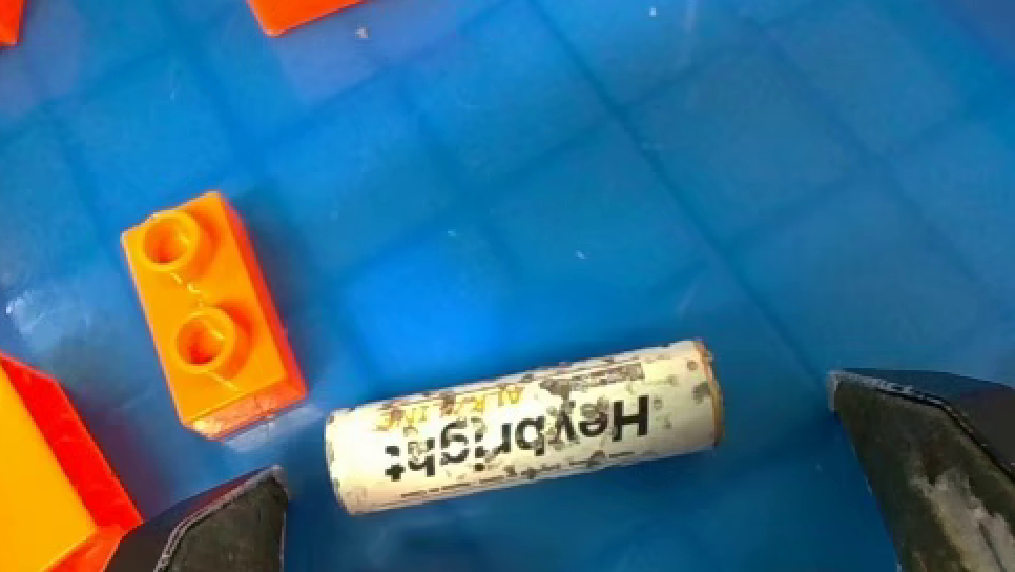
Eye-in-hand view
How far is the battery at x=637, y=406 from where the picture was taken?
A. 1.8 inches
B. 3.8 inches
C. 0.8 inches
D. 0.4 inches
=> B.
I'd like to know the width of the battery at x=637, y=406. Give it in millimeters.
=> 13 millimeters
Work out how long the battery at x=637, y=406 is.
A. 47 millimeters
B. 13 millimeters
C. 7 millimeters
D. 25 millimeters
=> A.
